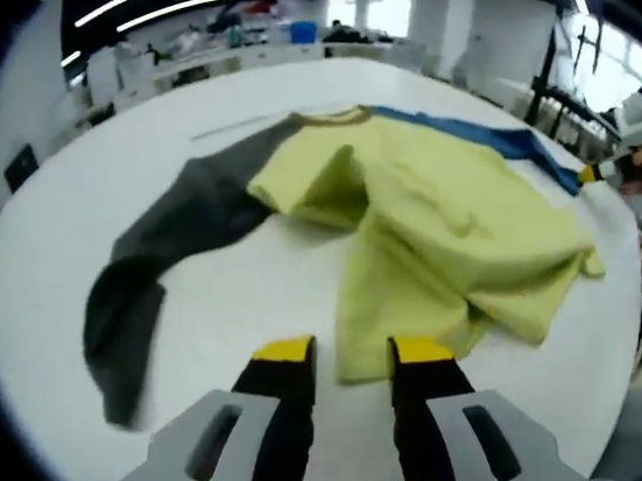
Please tell me the depth of the white table near column 259, row 309 as seen from the camera. Round it. -> About 0.14 m
Now find how far the spot at pixel column 501, row 48 is from the white table near column 259, row 309. Round it. -> About 5.05 m
Does the spot at pixel column 232, row 359 lie beyond 0.23 m of the camera? Write 1 for yes and 0 for no. -> 0
How much more distant from the viewpoint is the spot at pixel column 174, row 59 than the spot at pixel column 488, row 337? Round it. -> About 3.28 m
From the camera's point of view, is the spot at pixel column 501, row 48 or the spot at pixel column 430, row 135 farther away? -> The spot at pixel column 501, row 48
